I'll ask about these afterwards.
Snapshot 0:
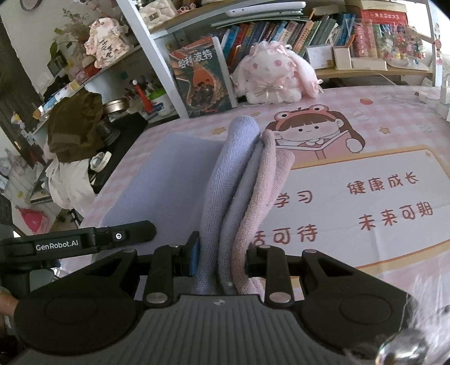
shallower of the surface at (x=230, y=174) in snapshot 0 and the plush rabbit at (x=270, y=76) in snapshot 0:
surface at (x=230, y=174) in snapshot 0
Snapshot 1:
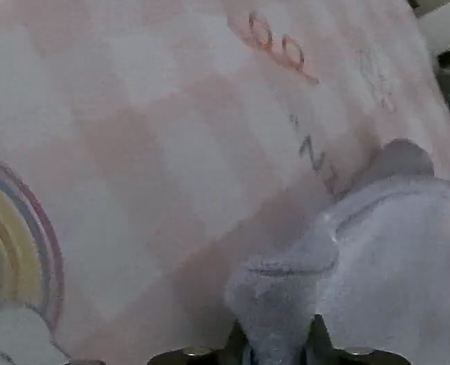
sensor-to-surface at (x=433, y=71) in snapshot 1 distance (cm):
41.1
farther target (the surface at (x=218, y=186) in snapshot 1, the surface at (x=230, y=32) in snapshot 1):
surface at (x=230, y=32) in snapshot 1
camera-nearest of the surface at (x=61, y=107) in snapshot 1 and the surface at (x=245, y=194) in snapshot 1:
surface at (x=61, y=107) in snapshot 1
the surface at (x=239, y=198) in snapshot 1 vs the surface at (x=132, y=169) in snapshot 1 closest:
surface at (x=132, y=169) in snapshot 1
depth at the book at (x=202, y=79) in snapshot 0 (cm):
56.5
